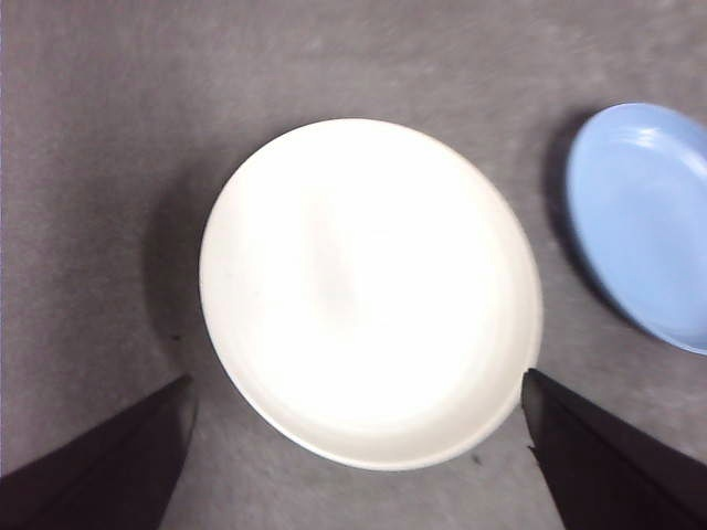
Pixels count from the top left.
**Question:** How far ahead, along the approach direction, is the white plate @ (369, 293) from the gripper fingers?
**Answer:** Roughly 177 millimeters ahead of the tips.

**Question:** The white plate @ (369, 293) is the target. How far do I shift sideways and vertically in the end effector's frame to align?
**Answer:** Go 4 millimeters right and 52 millimeters down.

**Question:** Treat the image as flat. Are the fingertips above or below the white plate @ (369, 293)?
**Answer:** In the image, the fingertips are below the white plate @ (369, 293).

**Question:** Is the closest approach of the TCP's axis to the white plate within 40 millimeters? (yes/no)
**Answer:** no

